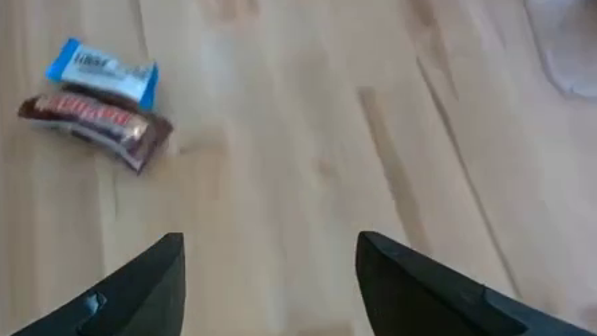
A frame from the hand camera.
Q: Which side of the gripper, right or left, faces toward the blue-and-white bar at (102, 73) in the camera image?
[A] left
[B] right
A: [A]
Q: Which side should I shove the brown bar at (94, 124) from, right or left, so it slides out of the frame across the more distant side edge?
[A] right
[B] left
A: [B]
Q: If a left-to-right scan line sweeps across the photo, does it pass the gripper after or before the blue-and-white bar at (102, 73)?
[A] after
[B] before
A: [A]
